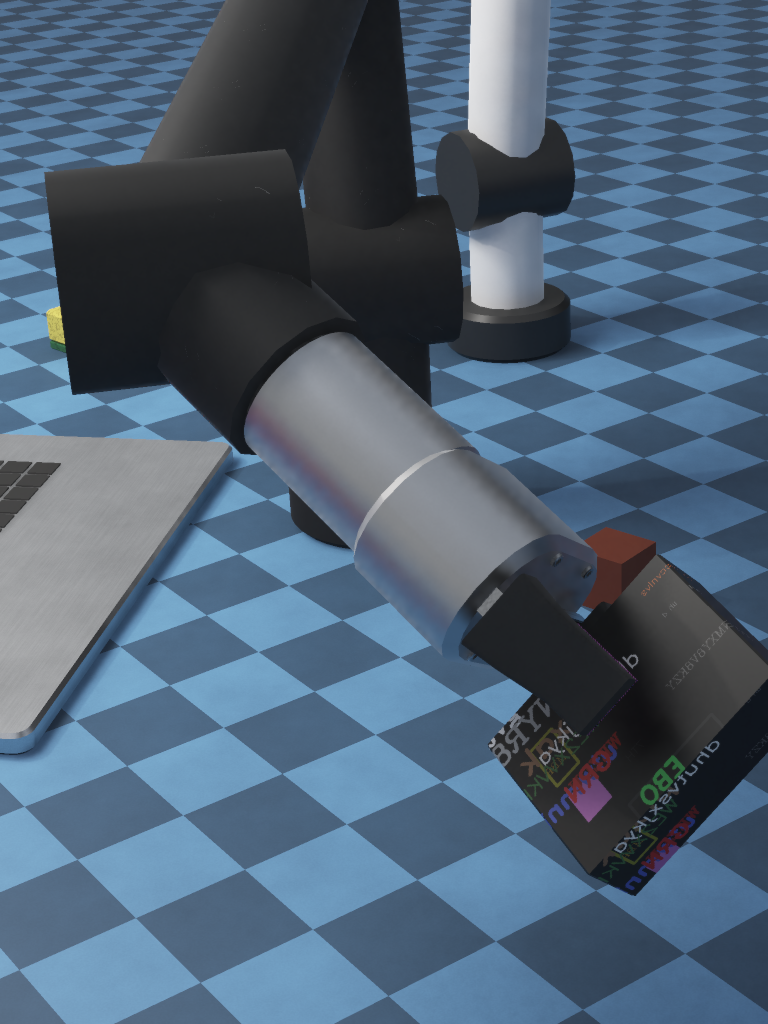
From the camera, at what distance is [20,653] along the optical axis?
3.143 ft

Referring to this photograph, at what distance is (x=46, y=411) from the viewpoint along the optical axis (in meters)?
1.294

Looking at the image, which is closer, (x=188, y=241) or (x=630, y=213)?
(x=188, y=241)

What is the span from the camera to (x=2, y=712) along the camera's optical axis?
0.906 meters

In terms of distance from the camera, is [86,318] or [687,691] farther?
[86,318]

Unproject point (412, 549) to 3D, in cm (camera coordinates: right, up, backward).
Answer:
(0.9, -1.2, -60.5)

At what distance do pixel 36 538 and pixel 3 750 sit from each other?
0.215 m

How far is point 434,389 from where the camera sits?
1.295 metres

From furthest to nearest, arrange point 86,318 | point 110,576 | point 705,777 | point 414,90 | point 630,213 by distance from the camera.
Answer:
point 414,90 > point 630,213 > point 110,576 > point 86,318 > point 705,777

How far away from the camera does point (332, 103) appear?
1.012 meters

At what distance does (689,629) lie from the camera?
0.600 metres

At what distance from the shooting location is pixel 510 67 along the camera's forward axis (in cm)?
125.1

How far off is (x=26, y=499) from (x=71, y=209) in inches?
19.06

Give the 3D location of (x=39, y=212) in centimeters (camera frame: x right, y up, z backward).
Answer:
(-32.0, 27.8, -175.4)

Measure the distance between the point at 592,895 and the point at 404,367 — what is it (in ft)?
1.225

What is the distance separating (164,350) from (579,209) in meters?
1.049

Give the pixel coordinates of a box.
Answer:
(650,733)

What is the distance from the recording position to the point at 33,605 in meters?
1.006
